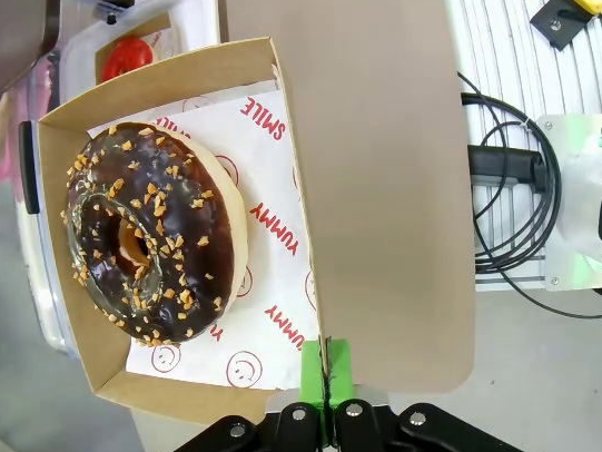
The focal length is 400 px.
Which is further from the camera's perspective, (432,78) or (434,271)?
(434,271)

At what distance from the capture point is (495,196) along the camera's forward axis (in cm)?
47.9

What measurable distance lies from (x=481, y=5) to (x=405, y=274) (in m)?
0.39

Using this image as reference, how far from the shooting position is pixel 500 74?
0.48 meters

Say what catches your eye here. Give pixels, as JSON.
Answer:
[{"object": "cardboard tray", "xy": [295, 137]}]

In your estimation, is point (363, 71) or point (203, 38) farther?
point (203, 38)

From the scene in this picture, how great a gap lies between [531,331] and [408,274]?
1.01m

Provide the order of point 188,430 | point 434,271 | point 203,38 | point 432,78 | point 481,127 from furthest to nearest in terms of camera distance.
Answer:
point 188,430 → point 481,127 → point 203,38 → point 434,271 → point 432,78

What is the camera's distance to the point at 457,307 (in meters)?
0.40

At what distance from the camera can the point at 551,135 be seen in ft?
1.47

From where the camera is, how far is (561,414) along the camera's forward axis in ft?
3.69

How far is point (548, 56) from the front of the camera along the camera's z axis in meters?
0.45

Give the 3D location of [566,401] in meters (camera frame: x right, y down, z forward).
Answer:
(0.946, 0.618, 1.113)

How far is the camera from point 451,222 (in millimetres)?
393

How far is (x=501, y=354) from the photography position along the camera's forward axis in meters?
1.19

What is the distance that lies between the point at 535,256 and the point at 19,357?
3227 millimetres

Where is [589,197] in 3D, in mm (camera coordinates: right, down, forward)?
(305, -34, 350)

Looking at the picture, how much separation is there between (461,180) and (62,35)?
2.183 feet
